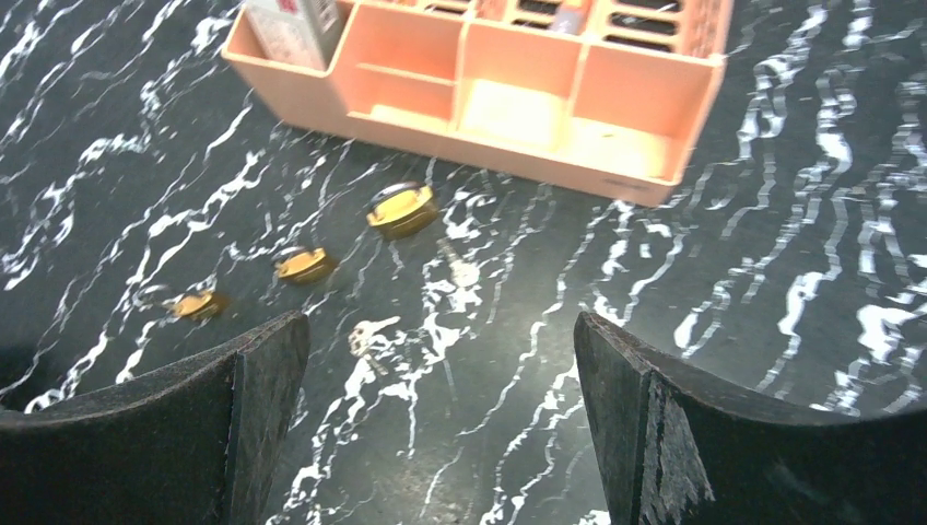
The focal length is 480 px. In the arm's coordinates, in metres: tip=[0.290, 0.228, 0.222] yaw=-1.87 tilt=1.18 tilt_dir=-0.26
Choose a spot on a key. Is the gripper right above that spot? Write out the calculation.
Key: pixel (465, 272)
Spot straight below the gripper: (482, 376)
Error right in the picture ≈ -0.011 m
Error up in the picture ≈ 0.077 m
Picture right, in the arm's axes = (cos(yaw), sin(yaw)) = (cos(-1.87), sin(-1.87)) = (-0.295, -0.956)
Picture up, in the arm's axes = (-sin(yaw), cos(yaw)) = (0.956, -0.295)
Move = error right × picture right + error up × picture up = -0.011 × (-0.295, -0.956) + 0.077 × (0.956, -0.295) = (0.077, -0.012) m
New position = tip + move = (0.290, 0.228) + (0.077, -0.012) = (0.367, 0.216) m
Length of the move = √(0.077² + (-0.012)²) = 0.078 m
Lined up (within 0.02 m)? 0.078 ≥ 0.02, so no
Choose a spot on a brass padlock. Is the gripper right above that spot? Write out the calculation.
Brass padlock: pixel (403, 207)
Spot straight below the gripper: (482, 376)
Error right in the picture ≈ -0.050 m
Error up in the picture ≈ 0.114 m
Picture right, in the arm's axes = (cos(yaw), sin(yaw)) = (cos(-1.87), sin(-1.87)) = (-0.295, -0.956)
Picture up, in the arm's axes = (-sin(yaw), cos(yaw)) = (0.956, -0.295)
Move = error right × picture right + error up × picture up = -0.050 × (-0.295, -0.956) + 0.114 × (0.956, -0.295) = (0.124, 0.014) m
New position = tip + move = (0.290, 0.228) + (0.124, 0.014) = (0.414, 0.242) m
Length of the move = √(0.124² + 0.014²) = 0.125 m
Lined up (within 0.02 m)? 0.125 ≥ 0.02, so no
